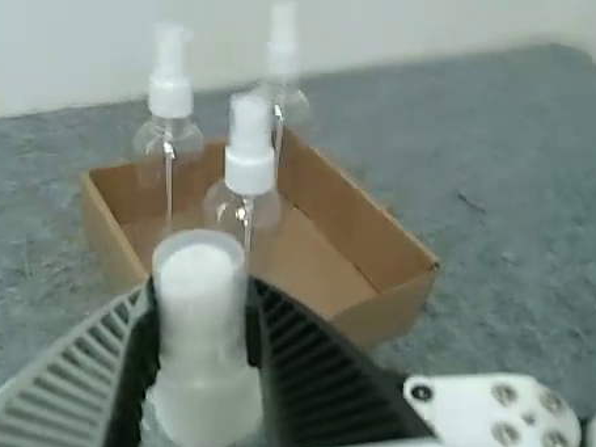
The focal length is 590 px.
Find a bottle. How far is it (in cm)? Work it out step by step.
Pixel: (170, 139)
Edges: (137, 132), (195, 124)
Apparent size = sqrt((195 - 137)^2 + (132 - 124)^2) = 59 px
True size: about 3.2 cm
Distance = focal length * true size / apparent size = 590 * 3.2 / 59 = 32.0 cm
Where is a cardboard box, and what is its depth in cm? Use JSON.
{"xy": [347, 261], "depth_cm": 38.3}
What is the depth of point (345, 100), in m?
0.55
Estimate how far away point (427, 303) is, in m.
0.36
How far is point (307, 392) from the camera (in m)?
0.10
